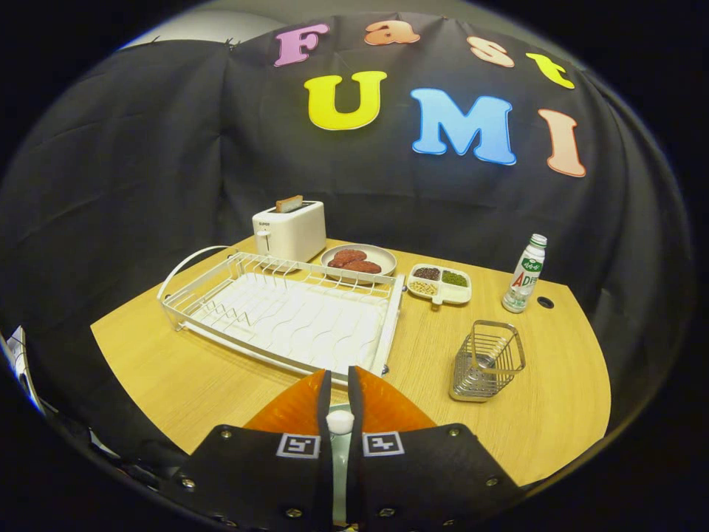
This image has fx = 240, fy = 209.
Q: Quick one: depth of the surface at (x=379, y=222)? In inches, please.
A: 33 in.
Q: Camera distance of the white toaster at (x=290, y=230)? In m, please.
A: 0.57 m.
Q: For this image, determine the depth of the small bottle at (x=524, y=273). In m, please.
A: 0.42 m.
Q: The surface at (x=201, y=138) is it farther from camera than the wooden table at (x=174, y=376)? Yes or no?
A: Yes.
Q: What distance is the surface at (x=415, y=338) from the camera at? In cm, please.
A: 40 cm.
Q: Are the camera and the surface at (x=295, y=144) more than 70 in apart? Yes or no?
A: No.
